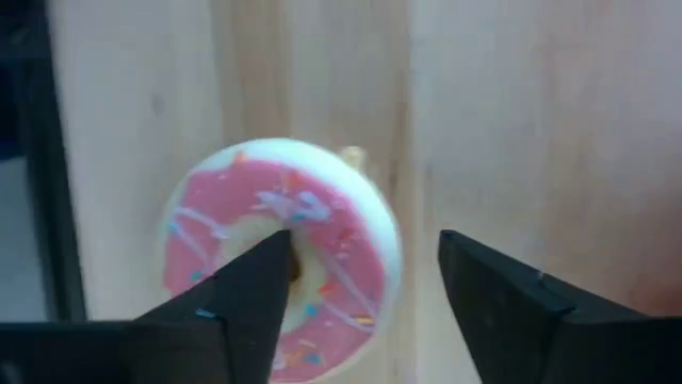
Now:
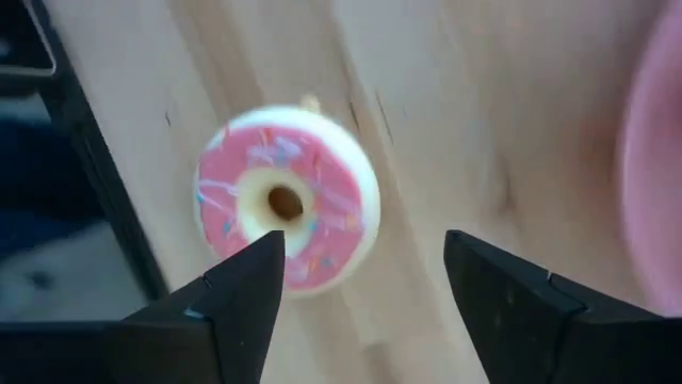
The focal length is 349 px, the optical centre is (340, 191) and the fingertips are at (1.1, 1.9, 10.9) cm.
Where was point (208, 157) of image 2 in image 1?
[200, 180]
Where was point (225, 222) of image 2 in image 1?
[197, 268]
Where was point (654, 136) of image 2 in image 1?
out of view
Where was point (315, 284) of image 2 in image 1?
[292, 380]
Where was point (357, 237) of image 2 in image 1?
[363, 338]
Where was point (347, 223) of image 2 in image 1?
[356, 319]
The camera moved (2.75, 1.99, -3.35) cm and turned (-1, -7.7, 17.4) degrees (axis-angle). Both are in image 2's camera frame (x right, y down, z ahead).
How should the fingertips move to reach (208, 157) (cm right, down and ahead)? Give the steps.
In image 1: (200, 180)
Lens distortion: small
With the camera's turn undone = (200, 180) rotated by (1, 7.7, -17.4) degrees = (253, 208)
Shift in y = 208 - 157 = 51 px
Pixels from centre = 208 - 191 = 17 px
Depth = (focal length · move down - pixels from centre · move ahead) / shift = (349 · 1.99 - 17 · (-3.35)) / 51 = (694.51 - (-56.95)) / 51 = 751.46 / 51 = 14.7 cm
Right of the camera = (x - centre x) · depth / focal length = (208 - 340) · 14.7 / 349 = -5.6 cm
Down from the camera = (y - centre y) · depth / focal length = (157 - 191) · 14.7 / 349 = -1.4 cm
From the fingertips = (right, down, depth) - fingertips = (-5.6, -1.4, 14.7) - (1.1, 1.9, 10.9) = (-6.7, -3.3, 3.8) cm
If I closed now, would that point be between the fingertips? no
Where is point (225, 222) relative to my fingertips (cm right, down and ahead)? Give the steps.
In image 1: (197, 268)
Lens distortion: small
With the camera's turn undone = (197, 268) rotated by (1, 7.7, -17.4) degrees = (276, 289)
Shift in y = 289 - 222 = 67 px
Pixels from centre = 289 - 191 = 98 px
Depth = (focal length · move down - pixels from centre · move ahead) / shift = (349 · 1.99 - 98 · (-3.35)) / 67 = (694.51 - (-328.3)) / 67 = 1022.81 / 67 = 15.3 cm
Right of the camera = (x - centre x) · depth / focal length = (225 - 340) · 15.3 / 349 = -5.0 cm
Down from the camera = (y - centre y) · depth / focal length = (222 - 191) · 15.3 / 349 = 1.4 cm
From the fingertips = (right, down, depth) - fingertips = (-5.0, 1.4, 15.3) - (1.1, 1.9, 10.9) = (-6.1, -0.5, 4.4) cm
If I closed now, would that point be between the fingertips? no
